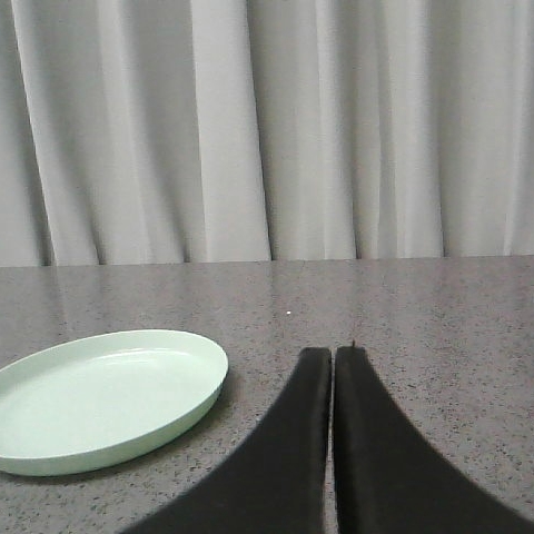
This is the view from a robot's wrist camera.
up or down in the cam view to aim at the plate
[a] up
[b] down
[b]
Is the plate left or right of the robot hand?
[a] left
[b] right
[a]
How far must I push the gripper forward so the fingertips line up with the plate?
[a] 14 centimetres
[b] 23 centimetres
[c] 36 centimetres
[b]
